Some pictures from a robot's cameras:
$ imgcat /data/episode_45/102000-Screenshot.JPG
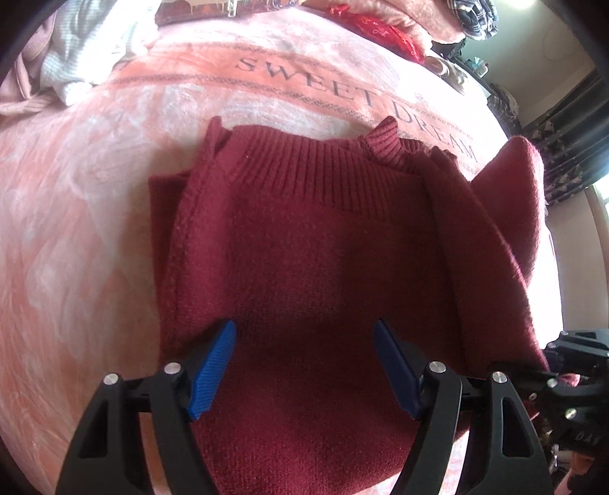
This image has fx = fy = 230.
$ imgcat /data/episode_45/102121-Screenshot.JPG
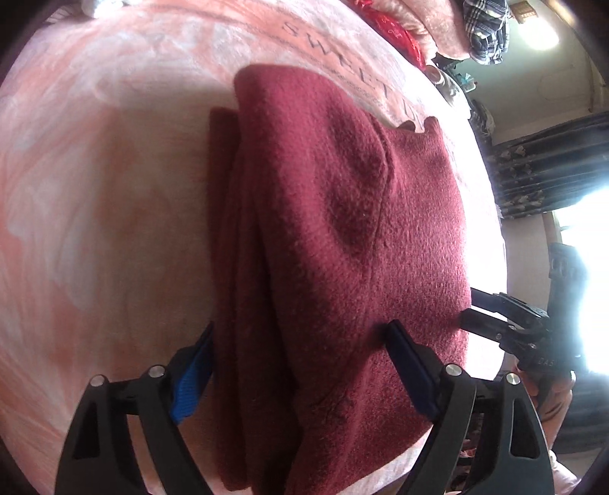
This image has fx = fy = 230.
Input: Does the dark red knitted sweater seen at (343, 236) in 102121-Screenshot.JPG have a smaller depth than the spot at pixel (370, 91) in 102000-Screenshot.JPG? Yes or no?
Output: yes
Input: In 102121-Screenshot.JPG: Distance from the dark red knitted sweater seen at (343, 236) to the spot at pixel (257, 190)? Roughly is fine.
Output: 0.04 m
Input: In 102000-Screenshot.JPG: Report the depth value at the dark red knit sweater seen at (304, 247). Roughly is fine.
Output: 0.13 m
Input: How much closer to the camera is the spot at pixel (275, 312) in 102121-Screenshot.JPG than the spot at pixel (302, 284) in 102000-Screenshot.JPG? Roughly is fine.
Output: 0.03 m
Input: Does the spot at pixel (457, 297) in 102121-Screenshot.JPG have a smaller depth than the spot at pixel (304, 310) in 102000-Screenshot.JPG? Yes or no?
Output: no
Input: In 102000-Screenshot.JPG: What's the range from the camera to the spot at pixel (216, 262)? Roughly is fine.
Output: 0.11 m
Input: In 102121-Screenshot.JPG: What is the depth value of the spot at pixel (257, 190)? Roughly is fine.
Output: 0.09 m
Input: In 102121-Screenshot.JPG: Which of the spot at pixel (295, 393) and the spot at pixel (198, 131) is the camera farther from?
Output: the spot at pixel (198, 131)
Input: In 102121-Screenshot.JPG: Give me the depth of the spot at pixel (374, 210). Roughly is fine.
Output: 0.11 m
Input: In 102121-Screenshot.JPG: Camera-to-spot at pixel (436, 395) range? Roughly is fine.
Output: 0.06 m
